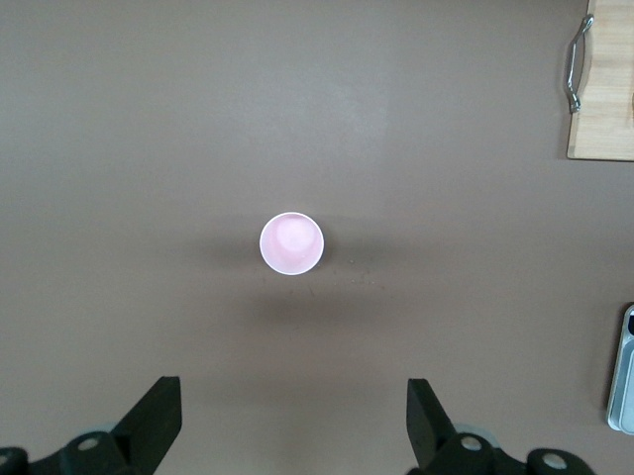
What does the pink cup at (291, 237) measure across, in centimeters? About 8.0 centimeters.
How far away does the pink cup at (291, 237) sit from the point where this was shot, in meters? 0.526 meters from the camera.
